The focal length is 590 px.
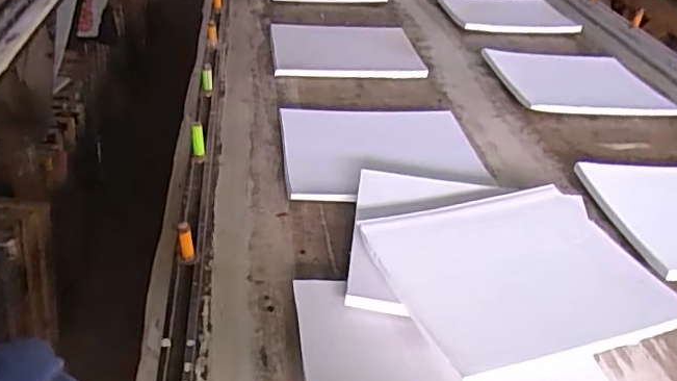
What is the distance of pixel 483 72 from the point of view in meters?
1.101

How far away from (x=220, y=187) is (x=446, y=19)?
0.718 meters

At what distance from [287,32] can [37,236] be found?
750 millimetres

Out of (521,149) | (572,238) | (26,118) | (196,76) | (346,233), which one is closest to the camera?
(572,238)

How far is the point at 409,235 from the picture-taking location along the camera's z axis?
0.641 m

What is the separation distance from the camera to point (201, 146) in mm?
719

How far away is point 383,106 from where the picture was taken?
93.1 cm

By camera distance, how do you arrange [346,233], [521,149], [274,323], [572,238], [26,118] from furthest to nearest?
[26,118], [521,149], [346,233], [572,238], [274,323]

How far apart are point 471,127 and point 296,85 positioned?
0.984 ft

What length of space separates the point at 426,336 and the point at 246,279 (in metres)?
0.193

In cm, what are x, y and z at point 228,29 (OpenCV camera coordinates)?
(-21.6, -31.5, 116.1)

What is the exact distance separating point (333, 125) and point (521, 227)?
33.8 cm

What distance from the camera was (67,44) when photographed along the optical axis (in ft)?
6.569

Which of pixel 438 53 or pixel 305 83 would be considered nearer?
pixel 305 83

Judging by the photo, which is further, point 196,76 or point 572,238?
point 196,76

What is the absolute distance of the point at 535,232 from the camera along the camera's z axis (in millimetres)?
647

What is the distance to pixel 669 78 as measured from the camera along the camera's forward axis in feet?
3.756

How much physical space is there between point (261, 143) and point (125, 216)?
84.8cm

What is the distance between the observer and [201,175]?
72.3cm

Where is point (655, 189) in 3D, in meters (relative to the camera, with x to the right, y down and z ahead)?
(0.435, -0.001, 0.826)

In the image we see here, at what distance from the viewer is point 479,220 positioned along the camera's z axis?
67.2 centimetres

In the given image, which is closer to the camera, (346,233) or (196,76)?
(346,233)

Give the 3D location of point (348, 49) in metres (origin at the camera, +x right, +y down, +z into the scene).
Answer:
(0.021, -0.283, 1.197)
